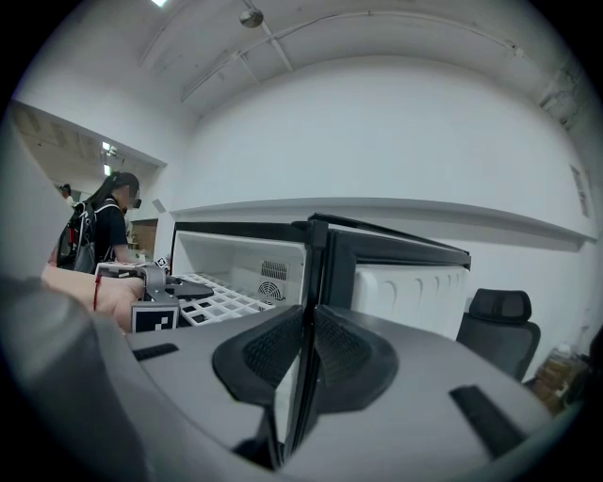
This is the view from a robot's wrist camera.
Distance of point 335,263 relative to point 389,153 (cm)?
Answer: 81.2
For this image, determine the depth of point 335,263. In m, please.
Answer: 0.106
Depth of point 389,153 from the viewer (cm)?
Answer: 63.1
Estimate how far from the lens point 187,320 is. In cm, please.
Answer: 14.1
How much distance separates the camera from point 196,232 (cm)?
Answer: 26.4
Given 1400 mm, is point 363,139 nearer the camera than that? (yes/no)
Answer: yes
